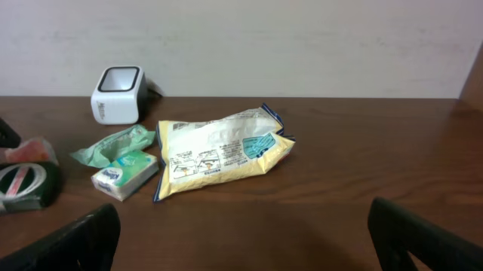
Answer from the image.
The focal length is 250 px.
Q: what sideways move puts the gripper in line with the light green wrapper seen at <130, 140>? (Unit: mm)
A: The lateral move that lines the hand up with the light green wrapper seen at <130, 140> is 177 millimetres left.
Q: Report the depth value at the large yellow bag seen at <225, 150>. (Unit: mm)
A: The camera sees the large yellow bag seen at <225, 150> at a depth of 332 millimetres.
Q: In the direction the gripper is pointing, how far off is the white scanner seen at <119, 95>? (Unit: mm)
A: The approach-axis offset between the TCP and the white scanner seen at <119, 95> is 379 millimetres.
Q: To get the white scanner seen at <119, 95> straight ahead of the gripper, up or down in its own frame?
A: To aim directly at the white scanner seen at <119, 95>, the end effector must shift, in its own frame, down.
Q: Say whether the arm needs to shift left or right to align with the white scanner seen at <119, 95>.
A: To bring the tool in line with the white scanner seen at <119, 95>, nudge it left.
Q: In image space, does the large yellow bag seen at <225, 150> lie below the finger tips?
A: No.
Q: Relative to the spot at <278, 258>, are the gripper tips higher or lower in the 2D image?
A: The gripper tips are higher in the 2D image.
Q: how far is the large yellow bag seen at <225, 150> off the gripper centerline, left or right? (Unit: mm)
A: With respect to the gripper tips, the lateral displacement of the large yellow bag seen at <225, 150> is 20 millimetres left.
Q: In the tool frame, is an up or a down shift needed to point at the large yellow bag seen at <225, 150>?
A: For pointing at the large yellow bag seen at <225, 150>, the required vertical shift in the tool frame is down.
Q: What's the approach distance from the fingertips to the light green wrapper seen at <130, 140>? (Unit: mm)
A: Moving straight along its axis, the tool tip reaches the level of the light green wrapper seen at <130, 140> after 280 millimetres.
